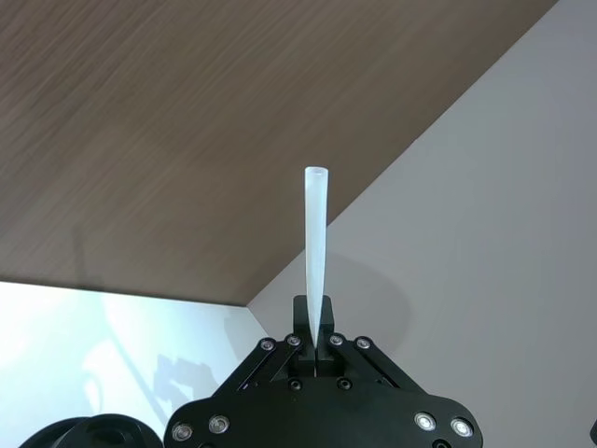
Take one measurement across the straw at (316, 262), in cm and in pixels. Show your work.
Physical size ≈ 7.5 cm
Opposite edges: (316, 166), (316, 346)
Size in the image = 346 − 166 = 180 px
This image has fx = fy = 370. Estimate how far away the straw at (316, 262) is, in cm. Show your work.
Distance = focal length × physical size / size in the image = 370 × 7.5 / 180 = 15.4 cm
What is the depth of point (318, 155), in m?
0.55
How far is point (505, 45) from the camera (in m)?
0.68
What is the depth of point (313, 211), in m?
0.14
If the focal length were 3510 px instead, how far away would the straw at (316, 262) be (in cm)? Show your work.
Distance = focal length × physical size / size in the image = 3510 × 7.5 / 180 = 146.2 cm
